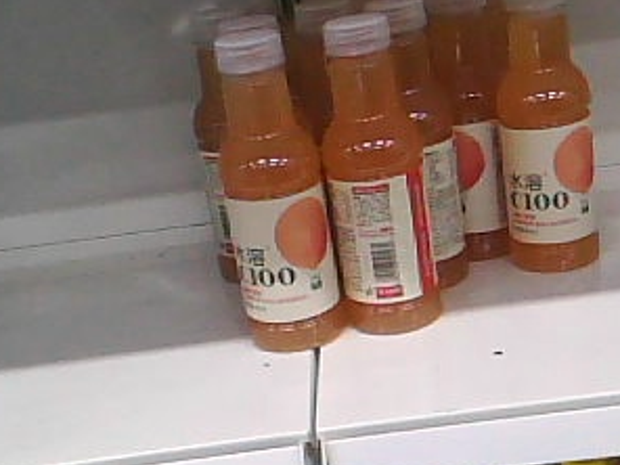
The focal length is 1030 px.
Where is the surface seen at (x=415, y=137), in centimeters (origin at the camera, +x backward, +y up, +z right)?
(-64.5, 5.9, 6.5)

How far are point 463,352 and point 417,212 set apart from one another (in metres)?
0.093

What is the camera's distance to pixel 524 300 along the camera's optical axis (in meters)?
0.687

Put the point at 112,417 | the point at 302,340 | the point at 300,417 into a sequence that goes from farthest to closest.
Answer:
the point at 302,340 > the point at 112,417 > the point at 300,417

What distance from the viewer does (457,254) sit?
729 millimetres

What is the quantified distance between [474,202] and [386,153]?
0.137m

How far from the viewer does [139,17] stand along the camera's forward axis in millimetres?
843

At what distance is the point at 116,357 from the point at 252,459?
0.173m

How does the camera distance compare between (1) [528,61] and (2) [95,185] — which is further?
(2) [95,185]

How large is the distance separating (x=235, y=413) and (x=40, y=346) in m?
0.199

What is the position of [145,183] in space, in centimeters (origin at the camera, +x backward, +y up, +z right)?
(-88.4, 4.1, -13.7)

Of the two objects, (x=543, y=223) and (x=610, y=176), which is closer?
(x=543, y=223)

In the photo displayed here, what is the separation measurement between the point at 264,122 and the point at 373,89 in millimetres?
69

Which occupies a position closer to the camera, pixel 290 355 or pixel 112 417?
pixel 112 417

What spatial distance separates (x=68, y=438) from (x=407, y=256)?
0.232 meters

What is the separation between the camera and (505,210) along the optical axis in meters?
0.750

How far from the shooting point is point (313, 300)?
0.659 metres

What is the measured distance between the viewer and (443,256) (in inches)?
28.06

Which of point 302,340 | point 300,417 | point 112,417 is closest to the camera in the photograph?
point 300,417

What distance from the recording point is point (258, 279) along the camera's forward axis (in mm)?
656

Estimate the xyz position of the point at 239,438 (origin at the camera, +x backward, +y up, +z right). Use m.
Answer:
(-0.578, -0.116, -0.039)

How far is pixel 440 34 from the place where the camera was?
0.718m

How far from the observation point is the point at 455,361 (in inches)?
24.45
